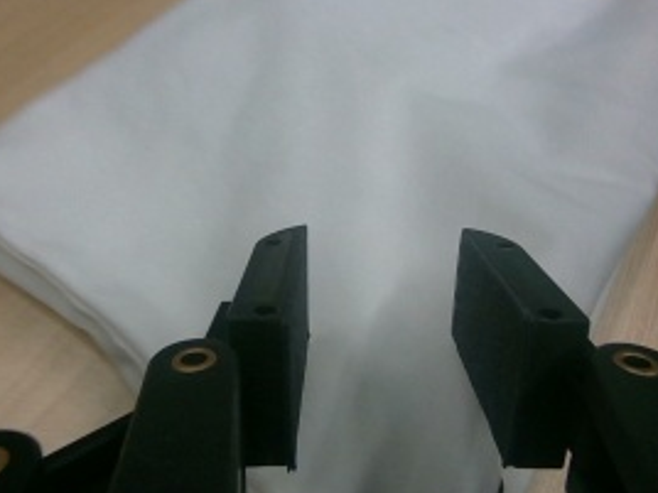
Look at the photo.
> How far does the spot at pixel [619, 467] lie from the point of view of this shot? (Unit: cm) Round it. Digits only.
6
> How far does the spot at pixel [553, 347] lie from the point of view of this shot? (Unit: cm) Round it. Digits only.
7
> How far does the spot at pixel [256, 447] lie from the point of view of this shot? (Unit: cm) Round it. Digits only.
8
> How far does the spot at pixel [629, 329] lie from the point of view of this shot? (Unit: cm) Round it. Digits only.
15
